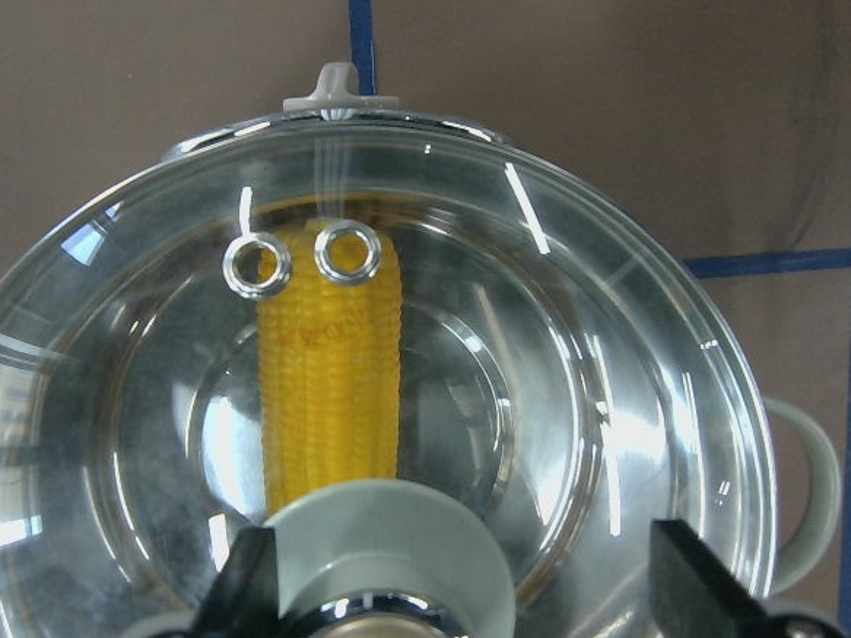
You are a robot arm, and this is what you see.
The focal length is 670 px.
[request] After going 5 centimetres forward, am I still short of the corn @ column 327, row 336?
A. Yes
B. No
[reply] A
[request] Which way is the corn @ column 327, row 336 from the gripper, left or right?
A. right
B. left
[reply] B
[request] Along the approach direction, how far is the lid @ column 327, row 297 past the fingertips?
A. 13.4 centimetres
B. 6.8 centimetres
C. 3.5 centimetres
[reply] B
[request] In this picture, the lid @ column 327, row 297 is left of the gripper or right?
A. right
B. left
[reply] B
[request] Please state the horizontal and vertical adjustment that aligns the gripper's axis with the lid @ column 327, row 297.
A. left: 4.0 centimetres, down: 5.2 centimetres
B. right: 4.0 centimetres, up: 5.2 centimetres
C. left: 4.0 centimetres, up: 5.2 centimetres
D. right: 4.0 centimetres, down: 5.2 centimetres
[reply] C
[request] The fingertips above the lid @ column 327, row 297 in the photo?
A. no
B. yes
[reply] A
